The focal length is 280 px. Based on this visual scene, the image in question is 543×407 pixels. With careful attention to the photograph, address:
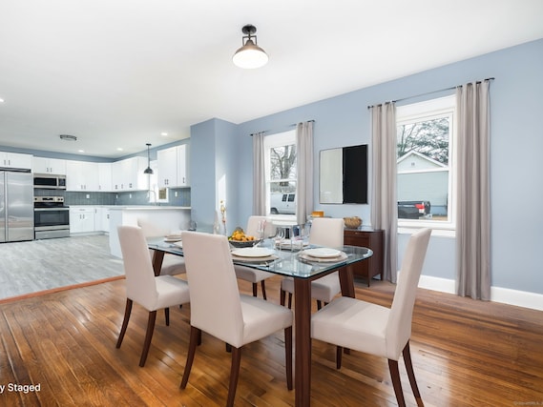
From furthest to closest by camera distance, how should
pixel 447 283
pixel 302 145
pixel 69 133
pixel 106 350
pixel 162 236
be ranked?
pixel 69 133, pixel 302 145, pixel 447 283, pixel 162 236, pixel 106 350

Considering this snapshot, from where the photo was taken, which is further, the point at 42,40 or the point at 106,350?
the point at 42,40

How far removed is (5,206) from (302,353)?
8598mm

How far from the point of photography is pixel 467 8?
7.50ft

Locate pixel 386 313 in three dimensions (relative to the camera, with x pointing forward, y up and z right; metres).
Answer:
(1.57, -0.61, 0.64)

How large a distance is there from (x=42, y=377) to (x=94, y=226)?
25.7 feet

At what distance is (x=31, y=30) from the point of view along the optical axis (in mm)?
2308

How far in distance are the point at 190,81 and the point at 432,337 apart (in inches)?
145

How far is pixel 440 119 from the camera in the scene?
347cm

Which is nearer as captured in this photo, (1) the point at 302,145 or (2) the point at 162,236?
(2) the point at 162,236

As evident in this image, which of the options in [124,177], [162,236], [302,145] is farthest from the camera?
[124,177]

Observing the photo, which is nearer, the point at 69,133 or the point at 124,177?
the point at 69,133

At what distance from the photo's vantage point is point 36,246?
6.22 m

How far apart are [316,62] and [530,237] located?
111 inches

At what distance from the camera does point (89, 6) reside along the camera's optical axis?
6.68ft

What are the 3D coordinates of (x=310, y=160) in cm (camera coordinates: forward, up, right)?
(434, 67, 60)

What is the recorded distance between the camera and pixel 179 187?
611 centimetres

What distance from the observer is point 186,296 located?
6.63 feet

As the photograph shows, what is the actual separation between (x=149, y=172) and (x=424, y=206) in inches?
232

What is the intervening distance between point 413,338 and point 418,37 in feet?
8.79

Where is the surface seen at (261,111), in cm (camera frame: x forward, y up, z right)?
(477, 159, -18)

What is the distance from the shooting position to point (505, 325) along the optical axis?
2466 millimetres

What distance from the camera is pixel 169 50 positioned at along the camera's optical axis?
2728mm
